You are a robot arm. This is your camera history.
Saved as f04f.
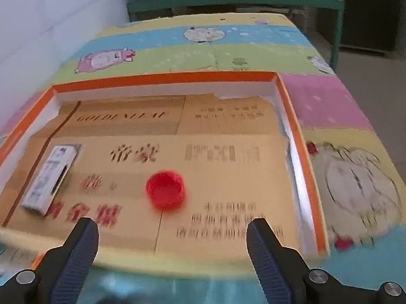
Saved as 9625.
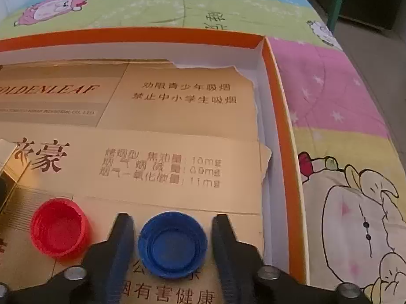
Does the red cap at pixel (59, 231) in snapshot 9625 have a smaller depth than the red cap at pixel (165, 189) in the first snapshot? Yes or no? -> Yes
